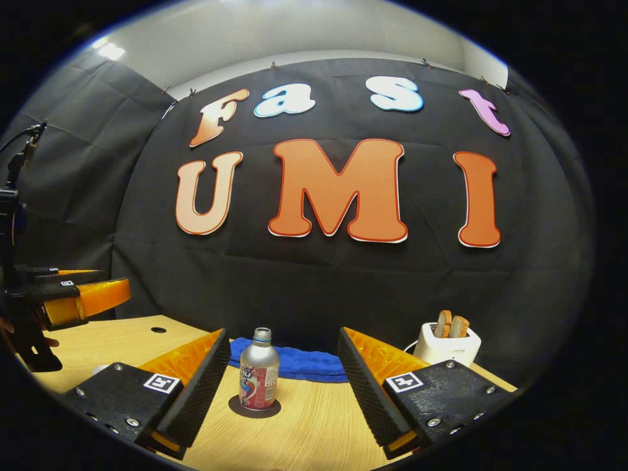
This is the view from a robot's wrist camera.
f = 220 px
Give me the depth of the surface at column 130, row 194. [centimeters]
Around 73.9 cm.

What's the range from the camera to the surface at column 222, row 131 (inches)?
Estimated at 27.4 in.

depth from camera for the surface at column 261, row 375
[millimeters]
I'd say 232 mm.

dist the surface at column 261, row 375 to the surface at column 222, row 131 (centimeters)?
That's roughly 89.4 cm.

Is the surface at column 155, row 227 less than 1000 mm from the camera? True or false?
True.

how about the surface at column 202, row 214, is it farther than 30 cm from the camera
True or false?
True.

